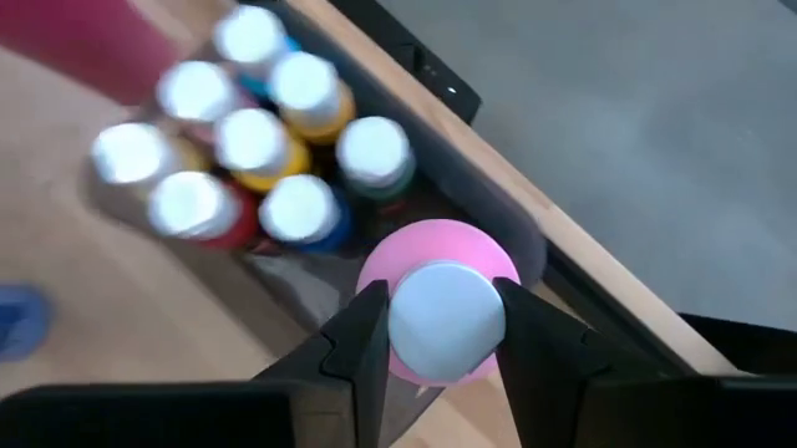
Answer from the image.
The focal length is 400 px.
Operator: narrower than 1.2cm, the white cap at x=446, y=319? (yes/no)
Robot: No
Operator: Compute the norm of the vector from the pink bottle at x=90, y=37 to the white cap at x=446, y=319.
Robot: 25.1cm
